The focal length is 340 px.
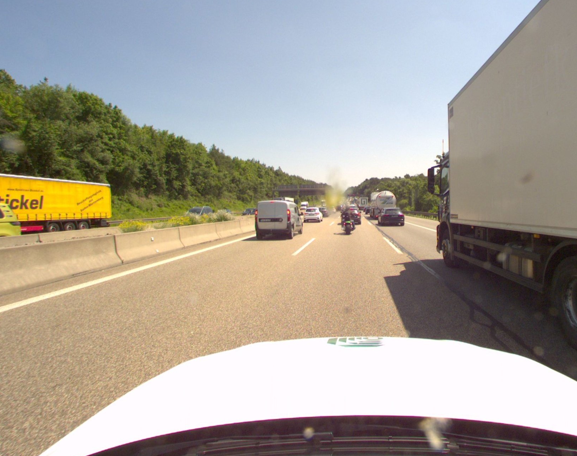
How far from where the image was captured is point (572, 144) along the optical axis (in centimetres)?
300

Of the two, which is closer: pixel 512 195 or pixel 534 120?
pixel 534 120

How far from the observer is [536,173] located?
3.72 metres

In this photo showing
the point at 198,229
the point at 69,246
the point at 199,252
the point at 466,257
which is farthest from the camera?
the point at 198,229

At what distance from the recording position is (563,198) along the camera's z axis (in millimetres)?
3177

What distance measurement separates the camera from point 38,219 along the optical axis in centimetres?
1371

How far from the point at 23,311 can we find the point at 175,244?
24.4 feet

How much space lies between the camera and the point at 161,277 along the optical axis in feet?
27.9

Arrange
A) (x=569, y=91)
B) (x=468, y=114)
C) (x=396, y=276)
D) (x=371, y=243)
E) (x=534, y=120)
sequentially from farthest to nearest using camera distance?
1. (x=371, y=243)
2. (x=396, y=276)
3. (x=468, y=114)
4. (x=534, y=120)
5. (x=569, y=91)

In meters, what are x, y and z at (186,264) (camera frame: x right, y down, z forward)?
(-2.65, 0.97, 10.18)

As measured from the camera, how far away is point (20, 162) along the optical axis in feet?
144

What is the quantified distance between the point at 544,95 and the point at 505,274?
2.57m

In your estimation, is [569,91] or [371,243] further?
[371,243]

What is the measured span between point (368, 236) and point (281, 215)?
4746 mm

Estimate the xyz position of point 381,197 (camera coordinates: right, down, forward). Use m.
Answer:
(10.94, -3.44, 38.29)

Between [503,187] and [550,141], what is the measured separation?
129 centimetres

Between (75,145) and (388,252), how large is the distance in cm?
5419

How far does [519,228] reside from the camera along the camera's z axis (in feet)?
13.6

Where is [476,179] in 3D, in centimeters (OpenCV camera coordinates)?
(339, -85, 565)

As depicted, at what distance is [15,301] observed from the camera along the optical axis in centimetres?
688

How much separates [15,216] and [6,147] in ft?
117

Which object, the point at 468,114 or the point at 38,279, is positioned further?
the point at 38,279

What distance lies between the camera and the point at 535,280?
404 cm
